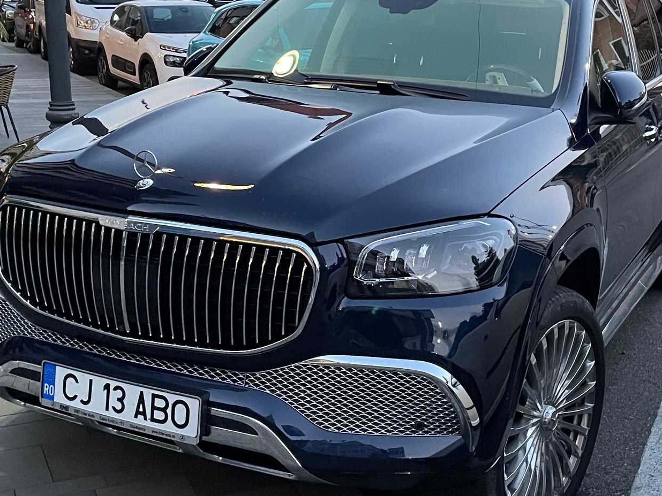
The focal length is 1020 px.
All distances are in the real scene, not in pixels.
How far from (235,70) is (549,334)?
6.66 feet

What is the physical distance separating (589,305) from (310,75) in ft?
5.06

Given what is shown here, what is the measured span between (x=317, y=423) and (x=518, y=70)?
186 centimetres

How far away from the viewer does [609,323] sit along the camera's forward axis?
408 centimetres

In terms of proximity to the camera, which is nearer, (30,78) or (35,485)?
(35,485)

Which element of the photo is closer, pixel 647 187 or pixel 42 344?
pixel 42 344

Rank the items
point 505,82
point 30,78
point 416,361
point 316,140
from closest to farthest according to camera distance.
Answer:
point 416,361 < point 316,140 < point 505,82 < point 30,78

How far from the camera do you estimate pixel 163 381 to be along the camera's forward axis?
2994 millimetres

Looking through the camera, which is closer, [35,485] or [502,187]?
[502,187]

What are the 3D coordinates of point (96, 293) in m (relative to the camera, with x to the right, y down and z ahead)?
(-0.72, 0.14, 3.14)

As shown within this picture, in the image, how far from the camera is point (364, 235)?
2862 millimetres

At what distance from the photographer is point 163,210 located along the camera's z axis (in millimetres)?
3015

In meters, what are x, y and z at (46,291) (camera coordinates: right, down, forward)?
(-0.92, 0.14, 3.29)

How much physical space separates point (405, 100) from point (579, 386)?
1.22 metres

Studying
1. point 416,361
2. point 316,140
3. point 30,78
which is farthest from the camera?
point 30,78

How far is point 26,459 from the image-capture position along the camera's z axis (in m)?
3.88

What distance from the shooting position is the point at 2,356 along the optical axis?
3.32 m

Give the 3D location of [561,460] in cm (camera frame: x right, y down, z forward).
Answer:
(76, 70, 346)

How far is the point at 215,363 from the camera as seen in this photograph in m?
2.95

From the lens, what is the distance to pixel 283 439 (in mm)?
2843

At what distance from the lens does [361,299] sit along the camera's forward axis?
2.82 meters

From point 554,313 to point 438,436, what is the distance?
63cm

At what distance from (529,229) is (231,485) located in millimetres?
1470
